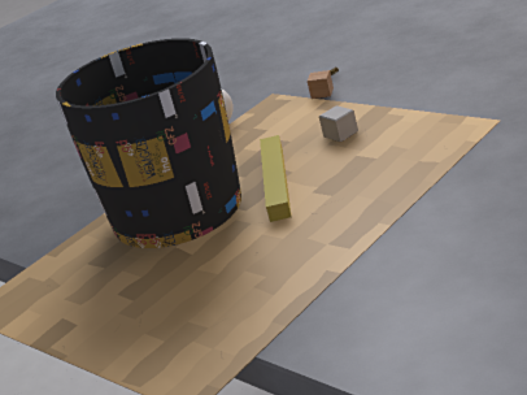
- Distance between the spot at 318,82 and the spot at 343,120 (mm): 107
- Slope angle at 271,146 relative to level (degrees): 1
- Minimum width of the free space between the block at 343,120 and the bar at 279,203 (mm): 40
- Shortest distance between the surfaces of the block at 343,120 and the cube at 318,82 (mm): 76
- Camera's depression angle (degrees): 28
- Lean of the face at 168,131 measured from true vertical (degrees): 2
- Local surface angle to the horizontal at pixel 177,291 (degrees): 0
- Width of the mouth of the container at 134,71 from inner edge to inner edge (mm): 127
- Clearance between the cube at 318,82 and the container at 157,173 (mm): 158
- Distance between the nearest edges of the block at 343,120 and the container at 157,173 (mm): 98
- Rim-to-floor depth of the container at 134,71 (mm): 133
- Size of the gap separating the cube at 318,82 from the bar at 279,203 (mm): 105
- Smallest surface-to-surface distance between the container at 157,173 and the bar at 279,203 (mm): 21
